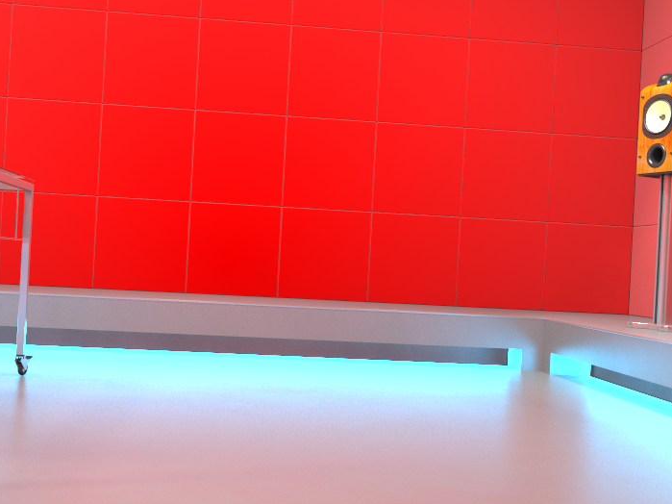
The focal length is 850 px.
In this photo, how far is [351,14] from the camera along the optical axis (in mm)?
4728

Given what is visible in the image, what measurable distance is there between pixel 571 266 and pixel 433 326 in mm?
1296

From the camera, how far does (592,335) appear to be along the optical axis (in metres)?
3.48

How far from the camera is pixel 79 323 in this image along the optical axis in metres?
3.76

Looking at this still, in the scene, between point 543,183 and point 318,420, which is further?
point 543,183

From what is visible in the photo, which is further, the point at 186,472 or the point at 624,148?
the point at 624,148

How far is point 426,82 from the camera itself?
4.78m

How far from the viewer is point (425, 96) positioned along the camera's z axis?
478 cm

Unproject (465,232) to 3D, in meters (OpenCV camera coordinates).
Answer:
(0.72, -0.11, 4.80)

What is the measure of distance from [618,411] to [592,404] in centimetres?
13

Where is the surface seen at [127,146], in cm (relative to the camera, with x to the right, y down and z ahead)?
(-113, -57, 457)

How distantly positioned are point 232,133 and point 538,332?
193 cm

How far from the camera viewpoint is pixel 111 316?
3775mm

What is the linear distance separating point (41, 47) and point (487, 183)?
2.55m

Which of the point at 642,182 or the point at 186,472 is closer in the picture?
the point at 186,472

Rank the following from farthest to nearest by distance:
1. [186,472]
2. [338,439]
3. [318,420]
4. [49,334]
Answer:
[49,334] > [318,420] > [338,439] > [186,472]

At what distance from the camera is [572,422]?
2.66m

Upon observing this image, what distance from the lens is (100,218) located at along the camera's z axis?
4553 mm

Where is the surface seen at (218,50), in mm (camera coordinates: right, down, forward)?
(-641, -1098, 4638)

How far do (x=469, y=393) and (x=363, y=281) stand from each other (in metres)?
1.65

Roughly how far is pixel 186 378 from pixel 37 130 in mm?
2072

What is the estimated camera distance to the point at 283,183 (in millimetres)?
4679

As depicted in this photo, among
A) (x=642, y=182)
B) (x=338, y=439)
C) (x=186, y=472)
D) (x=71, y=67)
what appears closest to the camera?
(x=186, y=472)
